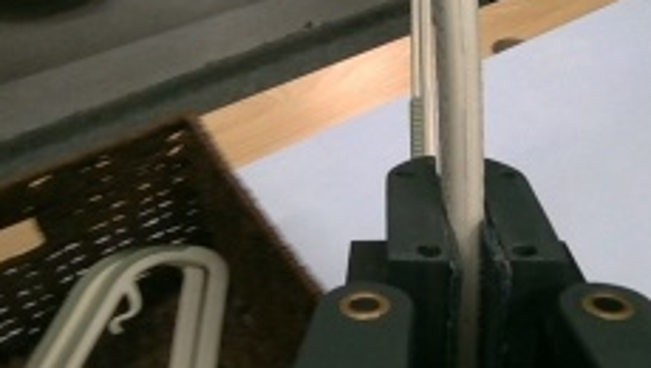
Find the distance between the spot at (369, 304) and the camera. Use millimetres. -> 74 mm
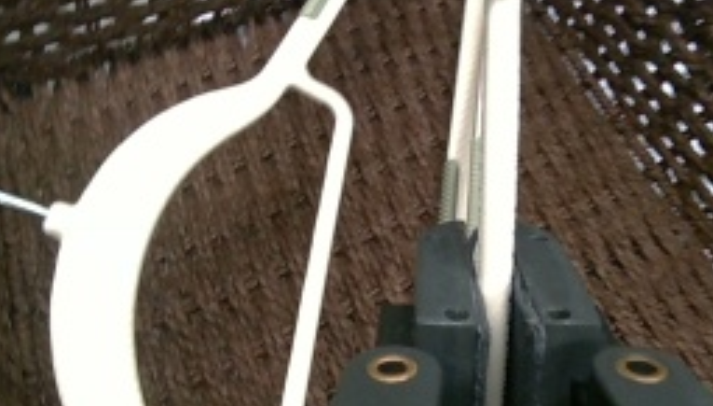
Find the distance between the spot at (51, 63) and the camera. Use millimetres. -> 278 mm
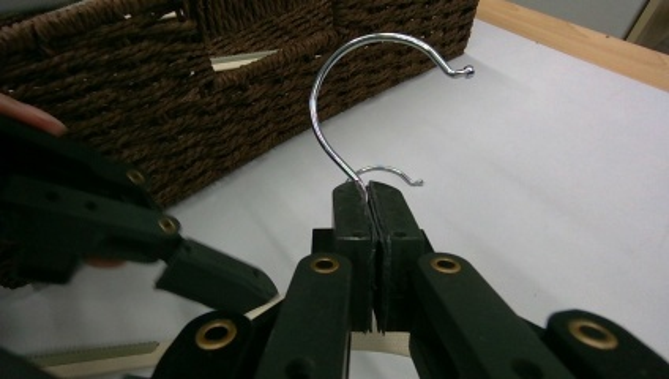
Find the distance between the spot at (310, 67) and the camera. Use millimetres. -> 217 mm
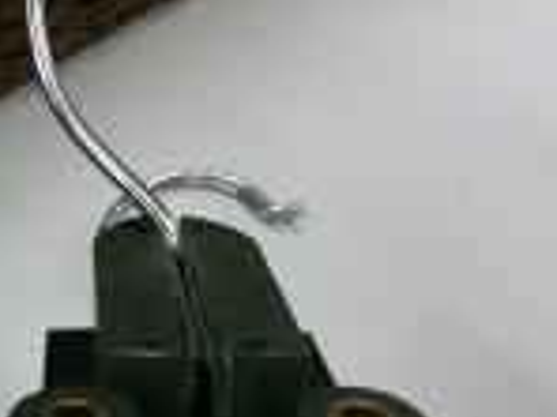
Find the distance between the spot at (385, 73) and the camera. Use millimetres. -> 256 mm
